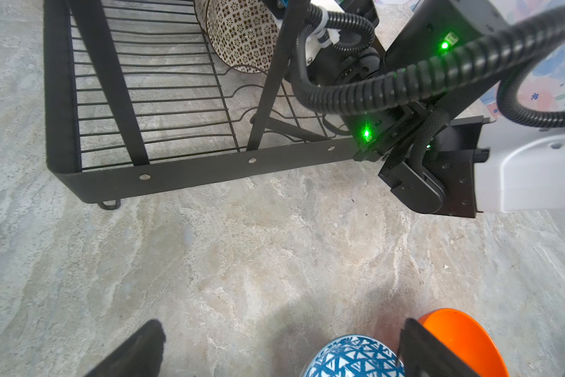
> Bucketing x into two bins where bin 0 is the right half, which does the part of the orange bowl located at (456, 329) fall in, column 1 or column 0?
column 0
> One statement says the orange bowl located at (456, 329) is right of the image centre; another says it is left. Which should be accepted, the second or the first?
the first
